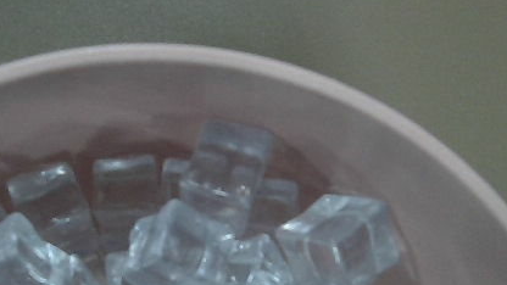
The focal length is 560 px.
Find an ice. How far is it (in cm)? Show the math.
Location: (339, 245)
Edge pixels: (291, 267), (392, 224)
Apparent size = sqrt((392 - 291)^2 + (267 - 224)^2) = 110 px
Real size: about 3.1 cm
Distance from the camera = focal length * real size / apparent size = 560 * 3.1 / 110 = 15.8 cm
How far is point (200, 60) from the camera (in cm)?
11.4
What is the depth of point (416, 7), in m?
0.217
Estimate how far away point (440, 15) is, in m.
0.218
